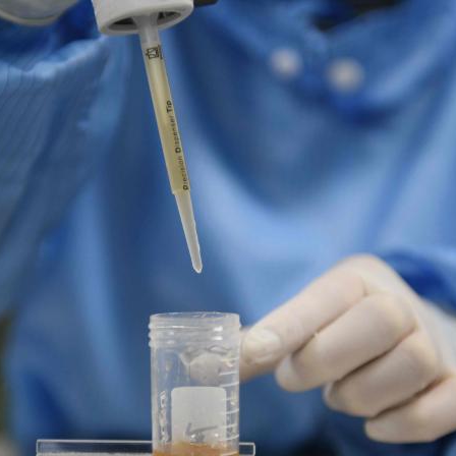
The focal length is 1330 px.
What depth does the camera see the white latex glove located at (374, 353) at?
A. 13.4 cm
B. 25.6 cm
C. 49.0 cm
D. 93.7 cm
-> C
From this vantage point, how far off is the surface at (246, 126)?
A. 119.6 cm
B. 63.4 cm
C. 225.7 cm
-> B
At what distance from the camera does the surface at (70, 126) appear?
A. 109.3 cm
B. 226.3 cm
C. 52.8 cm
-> C
